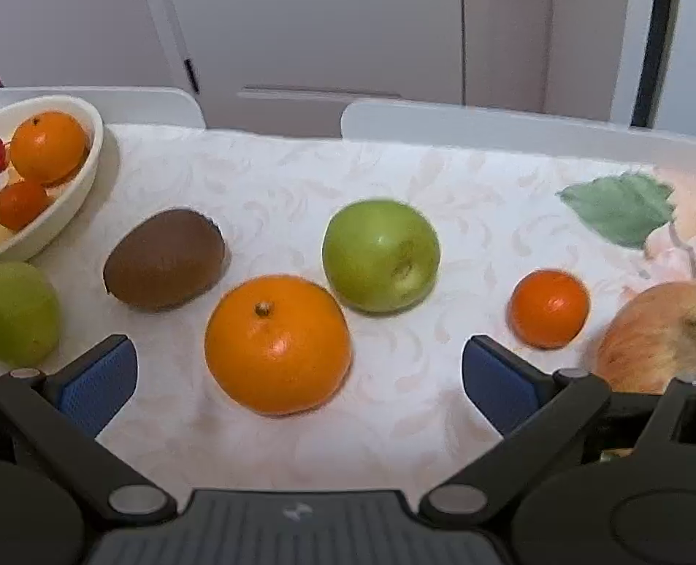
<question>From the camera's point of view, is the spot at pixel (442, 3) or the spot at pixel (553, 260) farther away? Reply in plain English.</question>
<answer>Between the spot at pixel (553, 260) and the spot at pixel (442, 3), the one lying at greater depth is the spot at pixel (442, 3).</answer>
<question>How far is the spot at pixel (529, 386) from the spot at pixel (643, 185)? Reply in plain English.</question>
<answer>Measured in 3D, the distance from the spot at pixel (529, 386) to the spot at pixel (643, 185) is 232 millimetres.</answer>
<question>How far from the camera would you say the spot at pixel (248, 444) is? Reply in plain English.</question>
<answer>The spot at pixel (248, 444) has a depth from the camera of 225 millimetres.</answer>
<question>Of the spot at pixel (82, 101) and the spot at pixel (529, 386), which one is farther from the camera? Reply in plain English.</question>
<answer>Measured from the camera, the farther of the spot at pixel (529, 386) and the spot at pixel (82, 101) is the spot at pixel (82, 101).</answer>
